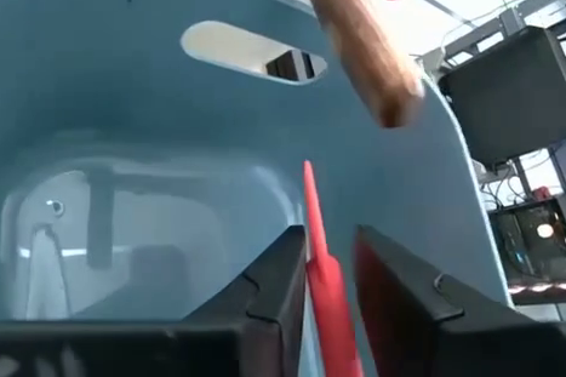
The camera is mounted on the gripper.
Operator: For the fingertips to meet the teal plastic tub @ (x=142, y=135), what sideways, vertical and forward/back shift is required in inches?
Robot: Estimate: 2.4 inches to the left, 0.8 inches up and 1.3 inches forward.
